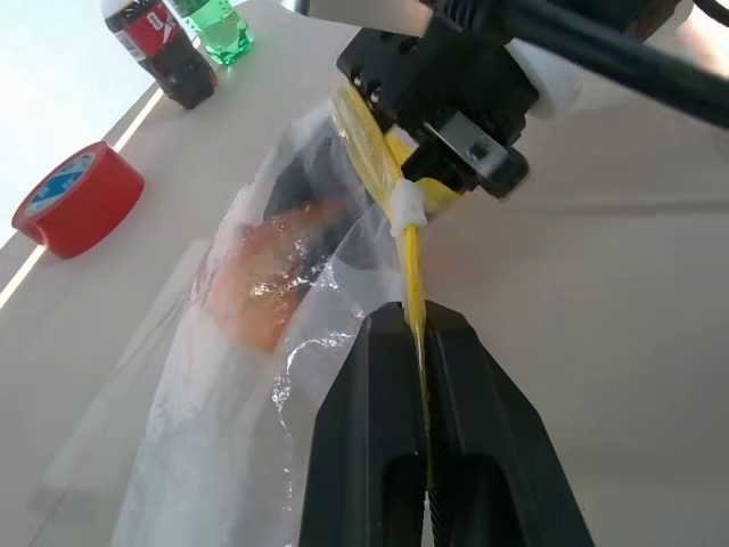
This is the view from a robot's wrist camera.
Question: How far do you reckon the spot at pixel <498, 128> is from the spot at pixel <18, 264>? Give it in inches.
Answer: 19.7 in

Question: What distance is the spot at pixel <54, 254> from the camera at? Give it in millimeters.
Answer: 424 mm

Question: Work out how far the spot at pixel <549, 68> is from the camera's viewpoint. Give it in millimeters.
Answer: 127 mm

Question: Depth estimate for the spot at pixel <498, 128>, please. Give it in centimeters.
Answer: 14.0 cm

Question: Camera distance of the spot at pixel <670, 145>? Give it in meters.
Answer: 0.177 m

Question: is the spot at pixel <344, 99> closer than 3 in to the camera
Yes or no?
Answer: no

